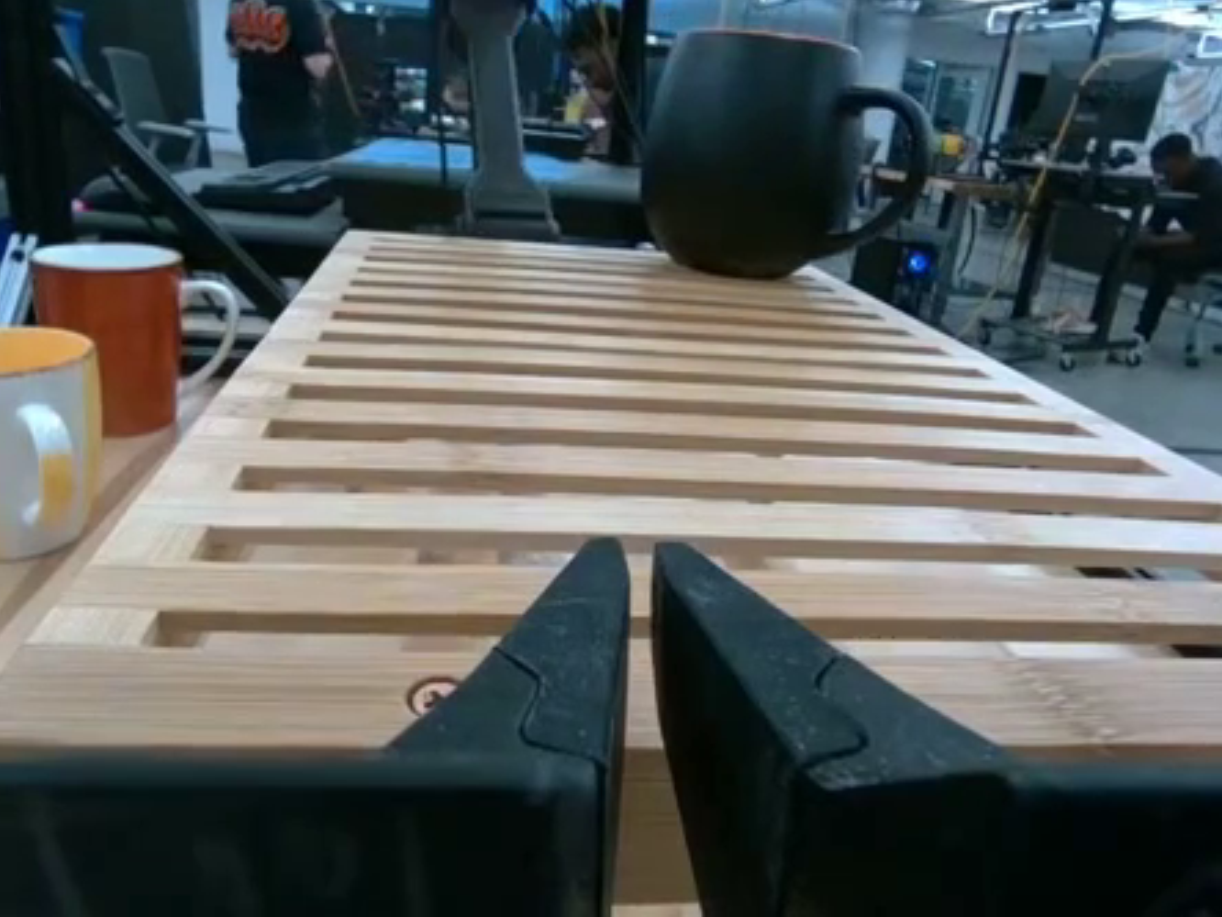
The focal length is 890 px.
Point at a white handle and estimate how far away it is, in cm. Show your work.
Pixel: (45, 430)
Edges: (44, 405), (50, 520)
Size in pixels = √((50 - 44)² + (520 - 405)²) = 115 px
Physical size ≈ 5.9 cm
Depth = focal length × physical size / size in pixels = 890 × 5.9 / 115 = 45.7 cm
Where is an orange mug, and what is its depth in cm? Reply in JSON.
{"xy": [114, 287], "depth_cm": 57.5}
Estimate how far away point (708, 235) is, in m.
0.43
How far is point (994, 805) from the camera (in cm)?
4.1
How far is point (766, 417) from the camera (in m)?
0.25
